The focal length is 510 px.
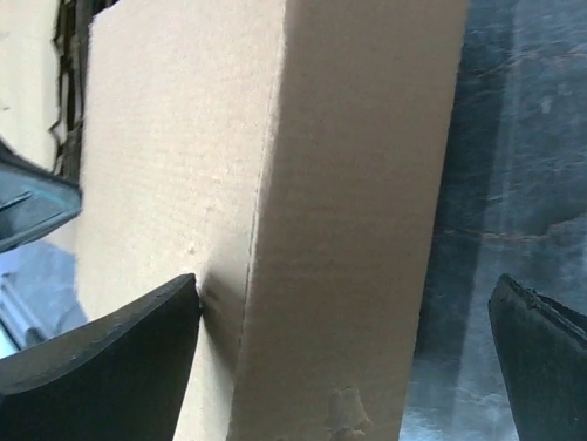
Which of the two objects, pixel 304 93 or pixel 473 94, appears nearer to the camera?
pixel 304 93

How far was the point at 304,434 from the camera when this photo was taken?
0.133 m

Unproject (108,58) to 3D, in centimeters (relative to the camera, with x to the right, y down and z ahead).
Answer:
(-10.1, -9.0, 29.4)

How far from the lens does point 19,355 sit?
0.092 metres

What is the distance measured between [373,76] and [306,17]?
0.072 feet

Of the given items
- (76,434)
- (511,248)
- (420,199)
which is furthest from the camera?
(511,248)

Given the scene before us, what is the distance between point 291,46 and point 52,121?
47.6cm

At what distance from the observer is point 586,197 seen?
15.2 centimetres

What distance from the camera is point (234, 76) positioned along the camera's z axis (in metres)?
0.140

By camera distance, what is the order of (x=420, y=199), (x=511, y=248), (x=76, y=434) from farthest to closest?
1. (x=511, y=248)
2. (x=420, y=199)
3. (x=76, y=434)

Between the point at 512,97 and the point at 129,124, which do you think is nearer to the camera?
the point at 512,97

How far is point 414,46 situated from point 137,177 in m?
0.141

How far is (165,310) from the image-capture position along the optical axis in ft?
0.406

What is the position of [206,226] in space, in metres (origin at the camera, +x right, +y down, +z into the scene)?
(-0.025, 0.002, 0.151)

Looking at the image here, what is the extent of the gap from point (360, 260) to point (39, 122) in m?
0.527

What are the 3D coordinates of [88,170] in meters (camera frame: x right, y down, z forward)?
(-0.125, -0.031, 0.328)

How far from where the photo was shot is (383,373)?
14.1 centimetres

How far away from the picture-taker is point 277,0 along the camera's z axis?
0.396ft

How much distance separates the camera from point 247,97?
131 millimetres

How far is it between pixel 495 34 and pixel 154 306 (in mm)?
151

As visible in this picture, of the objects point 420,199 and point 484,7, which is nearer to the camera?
point 420,199

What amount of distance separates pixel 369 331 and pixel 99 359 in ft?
0.232

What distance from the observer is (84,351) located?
9.2cm
